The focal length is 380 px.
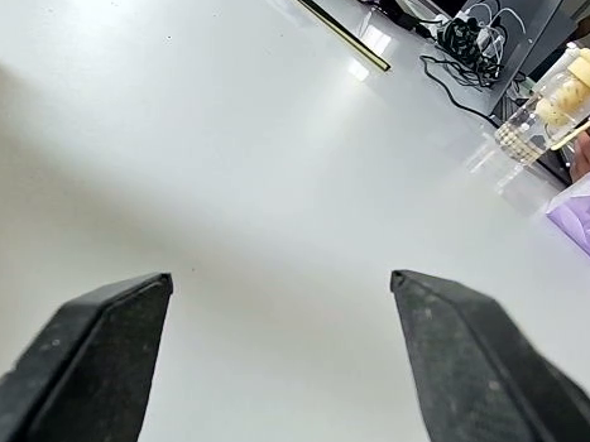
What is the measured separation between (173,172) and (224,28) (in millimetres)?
203

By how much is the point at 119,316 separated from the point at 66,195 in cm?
10.5

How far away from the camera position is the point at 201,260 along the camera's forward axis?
16.6 centimetres

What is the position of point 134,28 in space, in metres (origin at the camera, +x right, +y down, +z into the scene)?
(-0.106, -0.126, 0.269)

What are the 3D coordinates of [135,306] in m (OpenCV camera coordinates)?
(-0.033, 0.018, 0.079)

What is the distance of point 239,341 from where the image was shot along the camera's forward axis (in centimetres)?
14.7

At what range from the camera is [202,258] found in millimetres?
166

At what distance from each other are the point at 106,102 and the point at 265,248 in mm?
111

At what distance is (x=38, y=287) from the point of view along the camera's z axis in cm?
12.5

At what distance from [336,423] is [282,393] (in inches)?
1.00

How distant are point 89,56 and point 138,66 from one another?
0.088 feet

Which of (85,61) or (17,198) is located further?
(85,61)

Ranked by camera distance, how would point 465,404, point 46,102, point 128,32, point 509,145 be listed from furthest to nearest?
point 509,145 → point 128,32 → point 46,102 → point 465,404

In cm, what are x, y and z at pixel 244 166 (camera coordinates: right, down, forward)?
(-2.9, -3.2, 22.8)

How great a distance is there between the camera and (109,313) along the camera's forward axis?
68mm

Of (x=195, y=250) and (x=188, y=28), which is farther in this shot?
(x=188, y=28)

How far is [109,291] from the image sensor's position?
7.8 cm

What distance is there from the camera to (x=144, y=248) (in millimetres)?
155

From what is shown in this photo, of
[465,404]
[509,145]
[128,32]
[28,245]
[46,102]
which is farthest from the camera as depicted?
[509,145]

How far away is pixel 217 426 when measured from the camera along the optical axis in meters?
0.121

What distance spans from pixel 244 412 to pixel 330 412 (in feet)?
0.121

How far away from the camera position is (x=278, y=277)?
0.596 feet

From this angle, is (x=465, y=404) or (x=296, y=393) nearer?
(x=465, y=404)
